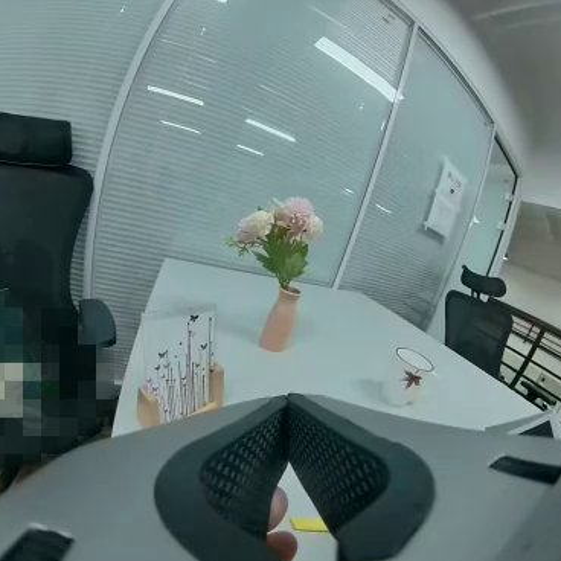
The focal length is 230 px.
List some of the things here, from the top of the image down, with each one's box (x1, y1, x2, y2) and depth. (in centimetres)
1. pink flower bouquet: [227, 197, 323, 290]; 39.8 cm
2. black office chair: [445, 265, 512, 378]; 117.1 cm
3. pink vase: [259, 288, 300, 352]; 45.4 cm
4. white mug: [383, 348, 436, 406]; 36.4 cm
5. wooden bookend: [197, 364, 224, 413]; 27.0 cm
6. wooden bookend: [137, 387, 160, 428]; 19.4 cm

